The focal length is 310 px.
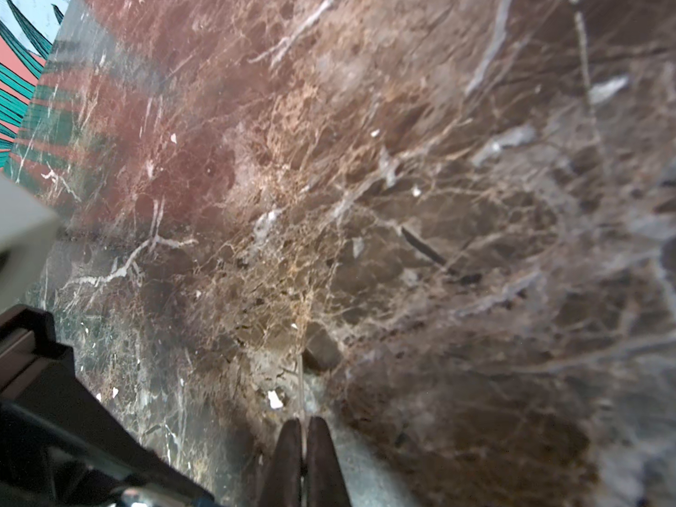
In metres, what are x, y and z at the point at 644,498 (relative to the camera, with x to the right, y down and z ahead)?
(0.061, 0.046, 0.069)

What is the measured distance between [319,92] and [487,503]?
135mm

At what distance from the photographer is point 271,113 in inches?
5.41

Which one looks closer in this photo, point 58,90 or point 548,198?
point 548,198

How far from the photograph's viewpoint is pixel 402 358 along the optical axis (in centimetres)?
9.6

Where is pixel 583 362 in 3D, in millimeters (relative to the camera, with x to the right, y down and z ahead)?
(54, 23, 76)

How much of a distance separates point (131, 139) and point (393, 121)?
20.8 cm

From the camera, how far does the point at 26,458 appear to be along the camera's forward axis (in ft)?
0.277

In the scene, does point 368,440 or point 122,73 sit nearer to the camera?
point 368,440

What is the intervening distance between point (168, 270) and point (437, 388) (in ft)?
0.500

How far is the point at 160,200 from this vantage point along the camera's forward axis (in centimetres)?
18.3

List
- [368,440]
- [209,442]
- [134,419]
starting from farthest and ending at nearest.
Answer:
[134,419], [209,442], [368,440]

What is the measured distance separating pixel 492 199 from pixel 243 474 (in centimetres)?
13.3

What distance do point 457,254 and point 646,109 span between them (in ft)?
0.154

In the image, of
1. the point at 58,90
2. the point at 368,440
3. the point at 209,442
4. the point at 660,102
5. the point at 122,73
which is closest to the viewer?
the point at 660,102

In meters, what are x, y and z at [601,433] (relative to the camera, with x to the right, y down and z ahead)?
(0.056, 0.036, 0.073)

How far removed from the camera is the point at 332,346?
0.357 ft

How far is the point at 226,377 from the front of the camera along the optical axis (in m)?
0.135

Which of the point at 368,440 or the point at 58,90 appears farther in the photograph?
the point at 58,90

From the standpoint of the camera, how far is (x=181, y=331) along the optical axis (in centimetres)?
15.7

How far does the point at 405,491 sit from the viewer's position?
91 millimetres

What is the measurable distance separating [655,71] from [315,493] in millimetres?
111

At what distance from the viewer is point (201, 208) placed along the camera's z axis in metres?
0.159
